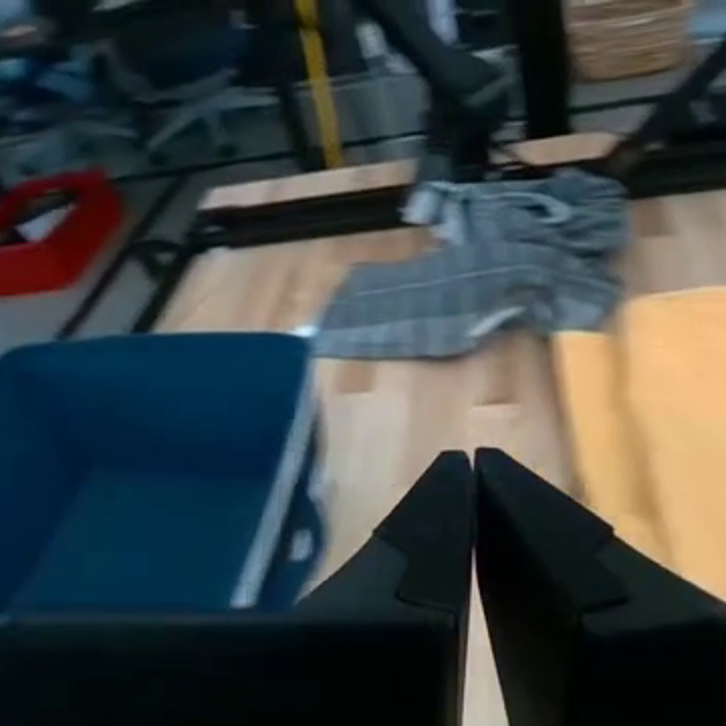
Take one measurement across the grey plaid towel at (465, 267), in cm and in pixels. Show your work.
Actual span ~ 26.1 cm
Edges: (345, 280), (612, 252)
Span in the image = sqrt((612 - 345)**2 + (280 - 252)**2) = 268 px
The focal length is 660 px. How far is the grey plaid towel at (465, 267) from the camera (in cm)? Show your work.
Distance = focal length * actual span / span in the image = 660 * 26.1 / 268 = 64.3 cm
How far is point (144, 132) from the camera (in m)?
3.687
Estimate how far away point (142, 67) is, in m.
3.285
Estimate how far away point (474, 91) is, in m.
0.677
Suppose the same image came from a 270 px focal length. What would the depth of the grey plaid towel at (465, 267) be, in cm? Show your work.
Distance = focal length * actual span / span in the image = 270 * 26.1 / 268 = 26.3 cm
